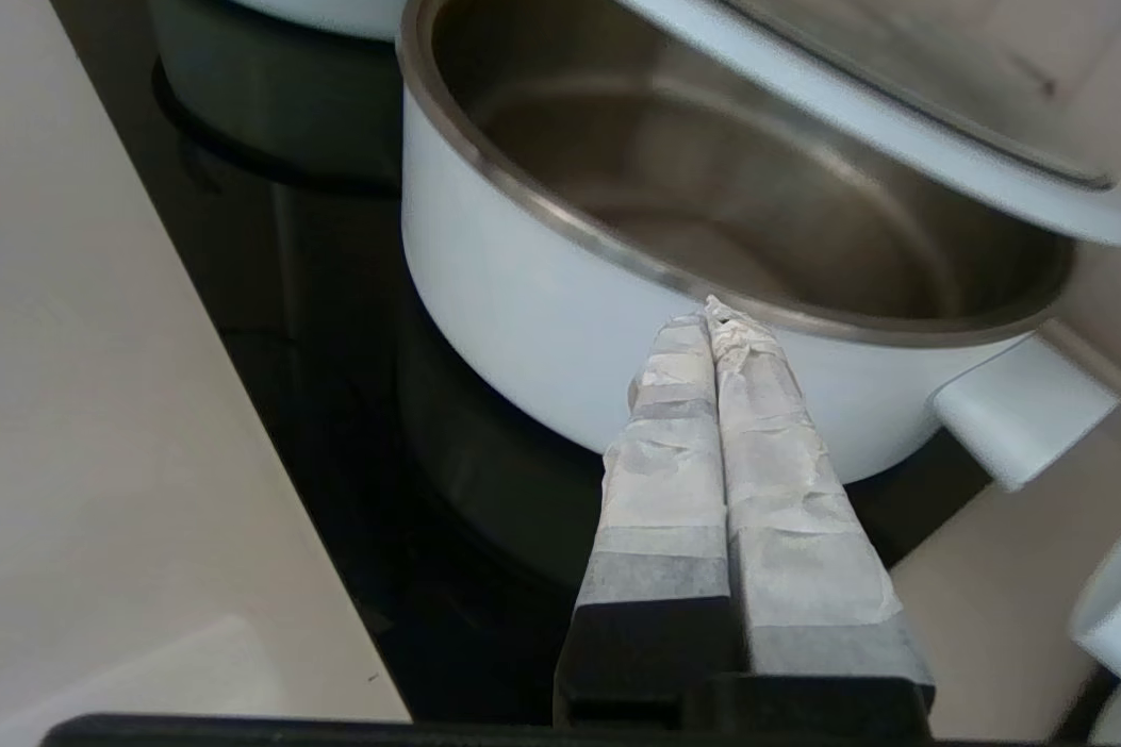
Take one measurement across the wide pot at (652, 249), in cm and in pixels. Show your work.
True size ≈ 26.6 cm
Edge pixels: (405, 119), (1047, 459)
Apparent size = √((1047 − 405)² + (459 − 119)²) = 726 px
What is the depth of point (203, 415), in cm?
24.8
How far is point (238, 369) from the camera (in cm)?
26.6
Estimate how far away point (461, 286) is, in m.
0.268
